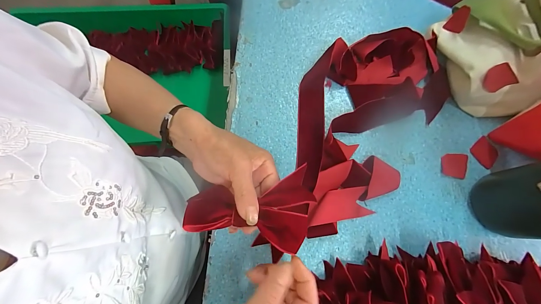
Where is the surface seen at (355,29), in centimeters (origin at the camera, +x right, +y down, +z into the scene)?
(14.3, -20.6, 41.0)

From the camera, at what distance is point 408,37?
365 millimetres

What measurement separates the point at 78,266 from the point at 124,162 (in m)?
0.091

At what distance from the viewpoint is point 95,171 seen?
0.205 metres

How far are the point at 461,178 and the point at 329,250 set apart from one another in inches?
8.24

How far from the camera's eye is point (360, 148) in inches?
13.59

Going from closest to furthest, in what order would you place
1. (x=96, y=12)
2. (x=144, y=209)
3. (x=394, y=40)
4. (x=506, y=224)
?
(x=144, y=209) < (x=506, y=224) < (x=394, y=40) < (x=96, y=12)

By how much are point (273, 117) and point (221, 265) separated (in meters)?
0.208

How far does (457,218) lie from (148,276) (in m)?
0.382

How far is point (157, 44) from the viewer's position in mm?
647

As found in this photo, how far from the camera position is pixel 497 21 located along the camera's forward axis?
1.036ft

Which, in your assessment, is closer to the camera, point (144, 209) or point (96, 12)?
point (144, 209)

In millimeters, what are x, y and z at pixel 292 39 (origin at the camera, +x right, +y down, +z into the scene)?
(35, -183, 398)

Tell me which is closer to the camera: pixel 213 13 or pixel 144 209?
pixel 144 209

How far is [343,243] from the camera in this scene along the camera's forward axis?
307mm

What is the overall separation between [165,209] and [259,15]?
0.341m

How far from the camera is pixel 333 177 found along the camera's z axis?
30.9 centimetres

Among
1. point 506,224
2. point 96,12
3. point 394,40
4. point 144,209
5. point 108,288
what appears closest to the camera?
point 108,288

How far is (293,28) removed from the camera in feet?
1.335

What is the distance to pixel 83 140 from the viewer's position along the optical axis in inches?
7.94

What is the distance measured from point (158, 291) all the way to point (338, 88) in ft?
1.172

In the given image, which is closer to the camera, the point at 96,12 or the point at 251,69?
the point at 251,69

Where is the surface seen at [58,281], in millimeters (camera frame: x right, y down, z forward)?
(-146, 89, 167)
